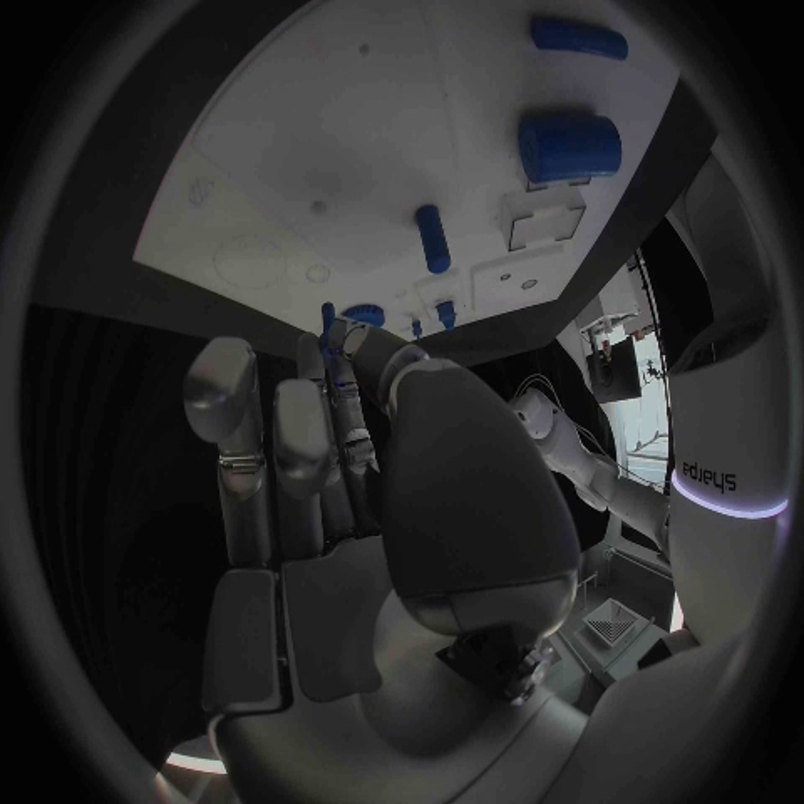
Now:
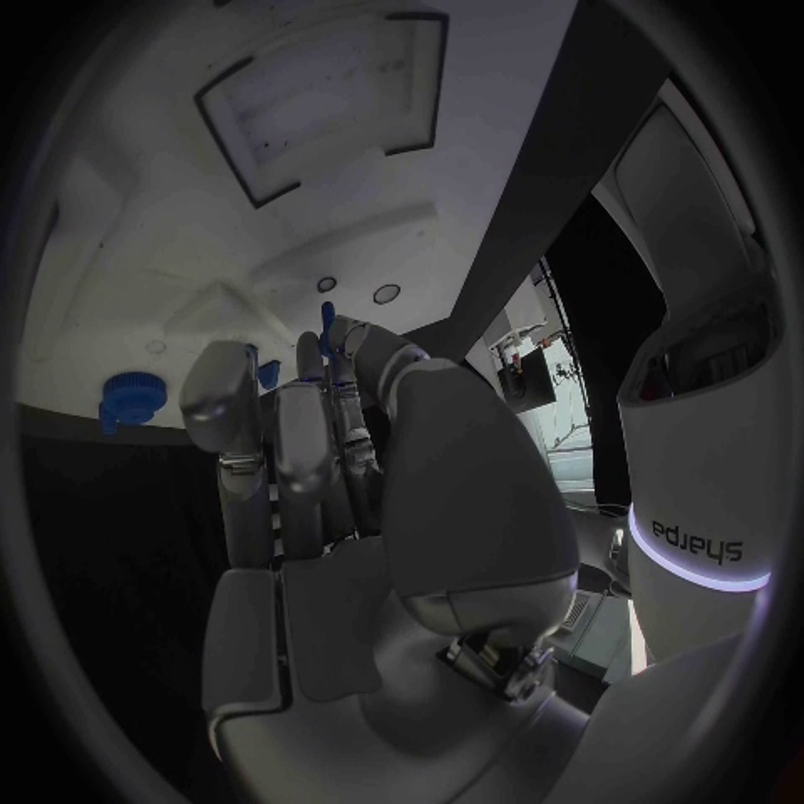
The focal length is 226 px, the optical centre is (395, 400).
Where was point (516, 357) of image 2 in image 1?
[606, 344]
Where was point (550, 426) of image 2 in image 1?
[633, 423]
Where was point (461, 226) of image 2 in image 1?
[573, 254]
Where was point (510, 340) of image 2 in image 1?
[601, 326]
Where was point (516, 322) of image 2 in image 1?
[609, 308]
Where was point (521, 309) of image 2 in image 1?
[615, 295]
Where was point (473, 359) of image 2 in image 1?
[564, 340]
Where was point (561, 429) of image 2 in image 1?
[645, 432]
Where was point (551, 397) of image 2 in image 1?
[637, 393]
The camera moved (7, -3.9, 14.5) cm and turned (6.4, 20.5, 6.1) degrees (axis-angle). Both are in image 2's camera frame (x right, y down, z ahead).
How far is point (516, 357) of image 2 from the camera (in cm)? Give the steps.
Same point in image 1: (606, 344)
Lens distortion: too large to triangulate
Estimated depth: about 155.7 cm
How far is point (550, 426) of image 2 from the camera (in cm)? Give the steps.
Same point in image 1: (633, 423)
Lens distortion: too large to triangulate
Estimated depth: about 331.7 cm
